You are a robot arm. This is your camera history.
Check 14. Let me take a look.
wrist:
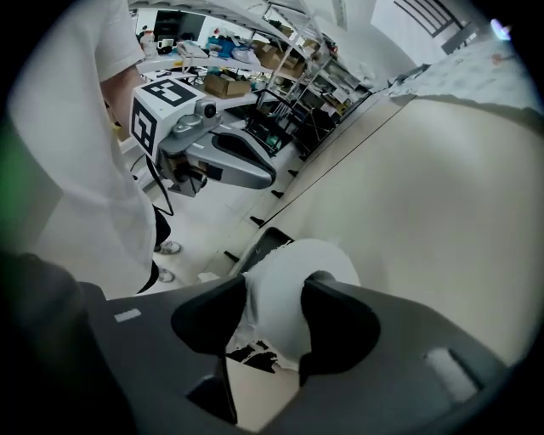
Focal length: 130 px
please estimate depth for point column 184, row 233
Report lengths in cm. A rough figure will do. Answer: 110 cm.
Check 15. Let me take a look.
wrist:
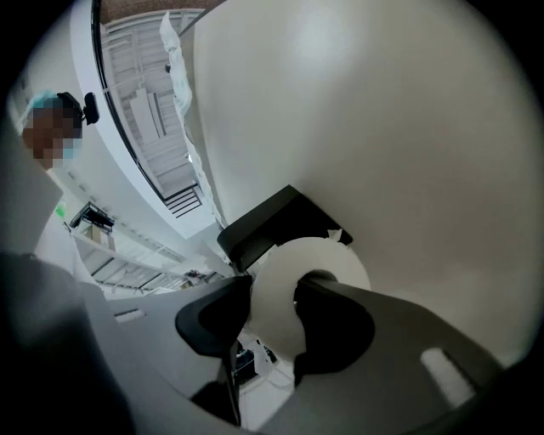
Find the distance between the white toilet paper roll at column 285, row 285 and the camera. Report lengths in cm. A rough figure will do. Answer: 9 cm.
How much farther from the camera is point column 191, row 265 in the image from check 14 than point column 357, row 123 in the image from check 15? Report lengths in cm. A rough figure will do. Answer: 94 cm.
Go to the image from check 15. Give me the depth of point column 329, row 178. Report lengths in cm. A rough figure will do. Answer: 11 cm.
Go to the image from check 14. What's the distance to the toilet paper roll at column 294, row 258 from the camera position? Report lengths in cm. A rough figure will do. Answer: 9 cm.
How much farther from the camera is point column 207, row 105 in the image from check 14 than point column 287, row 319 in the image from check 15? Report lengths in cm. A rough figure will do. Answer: 3 cm.
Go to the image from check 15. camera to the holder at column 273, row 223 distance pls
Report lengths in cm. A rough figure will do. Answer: 12 cm.
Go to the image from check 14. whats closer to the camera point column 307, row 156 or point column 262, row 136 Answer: Point column 262, row 136.
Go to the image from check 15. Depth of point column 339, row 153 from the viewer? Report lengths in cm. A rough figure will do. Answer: 9 cm.
